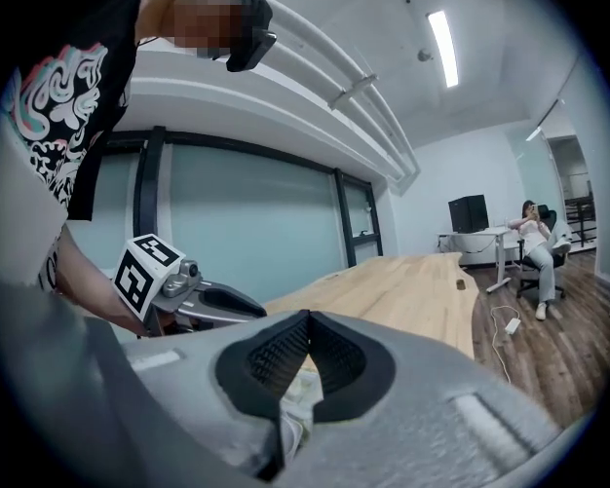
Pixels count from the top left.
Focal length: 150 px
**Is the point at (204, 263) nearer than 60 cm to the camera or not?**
No.

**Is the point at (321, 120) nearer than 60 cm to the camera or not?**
No.

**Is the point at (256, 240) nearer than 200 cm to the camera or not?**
Yes.

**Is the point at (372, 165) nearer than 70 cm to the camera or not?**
No.

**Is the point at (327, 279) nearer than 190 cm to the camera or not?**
Yes.

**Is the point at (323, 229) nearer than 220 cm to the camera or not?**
Yes.

